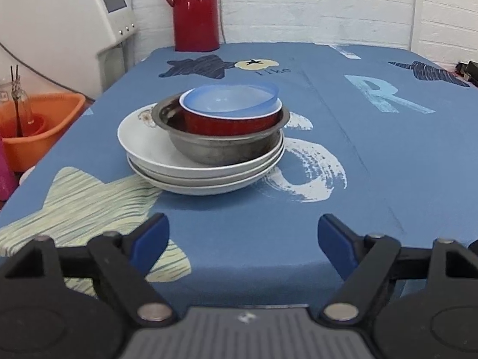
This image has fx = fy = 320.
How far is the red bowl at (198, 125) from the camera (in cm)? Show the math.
Real size ≈ 9.1 cm
Edges: (185, 122), (275, 124)
Apparent size = √((275 - 185)² + (124 - 122)²) = 90 px
Depth = focal length × real size / apparent size = 320 × 9.1 / 90 = 32.4 cm
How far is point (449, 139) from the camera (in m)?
0.420
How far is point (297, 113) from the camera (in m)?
0.499
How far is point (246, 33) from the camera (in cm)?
100.2
